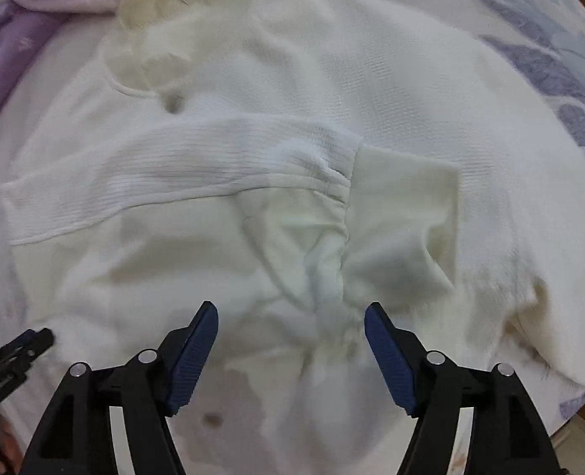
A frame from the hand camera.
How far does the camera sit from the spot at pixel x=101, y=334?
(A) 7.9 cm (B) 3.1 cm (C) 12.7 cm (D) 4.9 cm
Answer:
C
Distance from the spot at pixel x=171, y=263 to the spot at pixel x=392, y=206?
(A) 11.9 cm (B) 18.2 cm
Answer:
A
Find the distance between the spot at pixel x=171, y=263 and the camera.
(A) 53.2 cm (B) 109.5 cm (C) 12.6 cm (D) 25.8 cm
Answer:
C
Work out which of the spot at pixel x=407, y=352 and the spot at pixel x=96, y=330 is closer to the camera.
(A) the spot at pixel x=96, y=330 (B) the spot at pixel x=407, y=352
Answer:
B
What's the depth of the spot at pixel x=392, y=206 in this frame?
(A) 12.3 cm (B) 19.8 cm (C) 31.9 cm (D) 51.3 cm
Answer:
A
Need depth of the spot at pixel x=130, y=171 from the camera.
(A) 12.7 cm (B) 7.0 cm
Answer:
A
